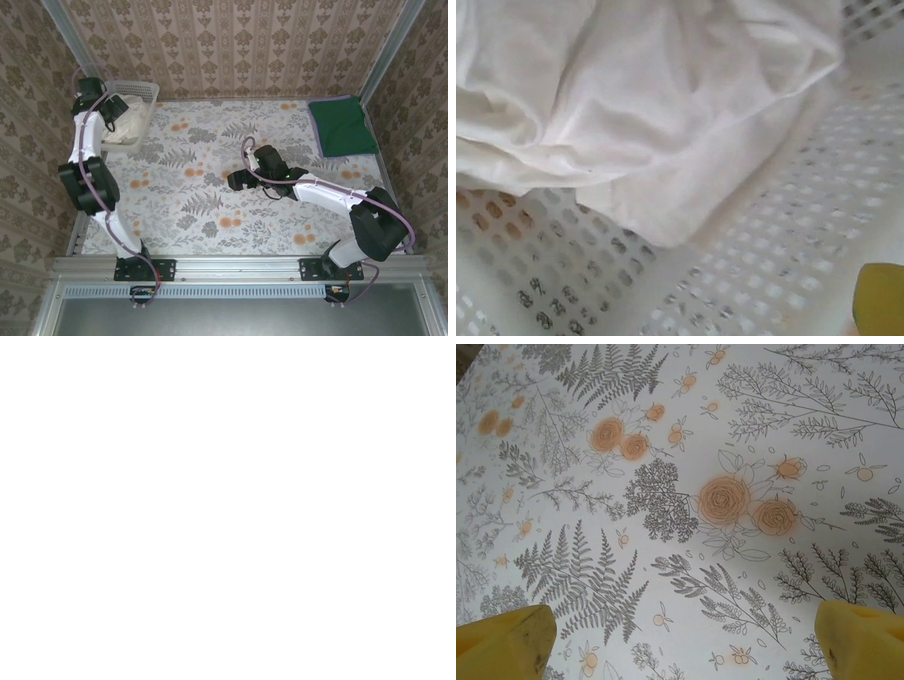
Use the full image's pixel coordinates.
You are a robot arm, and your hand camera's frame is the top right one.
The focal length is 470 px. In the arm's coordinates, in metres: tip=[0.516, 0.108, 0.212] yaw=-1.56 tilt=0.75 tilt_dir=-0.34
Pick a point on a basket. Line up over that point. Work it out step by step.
Basket: at (891, 117)
Going straight down, the gripper lands at: (542, 254)
Gap right in the picture ≈ 0.189 m
Gap up in the picture ≈ 0.073 m
Picture right, in the arm's axes = (cos(yaw), sin(yaw)) = (cos(-1.56), sin(-1.56)) = (0.011, -1.000)
Picture up, in the arm's axes = (-sin(yaw), cos(yaw)) = (1.000, 0.011)
Move = gap right · picture right + gap up · picture up = 0.189 · (0.011, -1.000) + 0.073 · (1.000, 0.011) = (0.075, -0.188) m
Target = tip + move = (0.516, 0.108) + (0.075, -0.188) = (0.591, -0.080) m
Distance to move = √(0.075² + (-0.188)²) = 0.202 m
Already lined up (within 0.02 m)? 0.202 ≥ 0.02, so no
